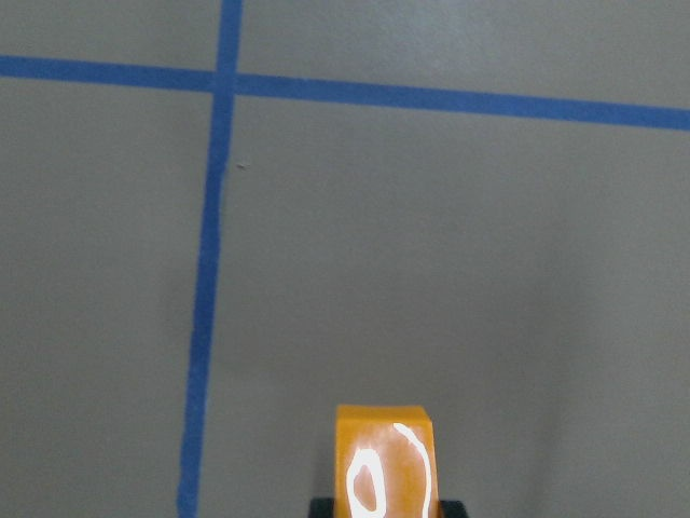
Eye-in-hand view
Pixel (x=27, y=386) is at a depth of twenty-three centimetres.
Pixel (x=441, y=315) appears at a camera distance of twenty-three centimetres.
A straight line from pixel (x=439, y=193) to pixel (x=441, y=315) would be six centimetres long.
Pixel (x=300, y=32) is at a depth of twenty-three centimetres.
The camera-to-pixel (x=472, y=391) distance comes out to twenty-three centimetres.
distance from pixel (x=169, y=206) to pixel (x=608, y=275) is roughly twenty centimetres
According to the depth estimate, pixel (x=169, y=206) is twenty-three centimetres from the camera.
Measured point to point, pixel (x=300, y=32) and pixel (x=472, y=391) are eighteen centimetres apart.
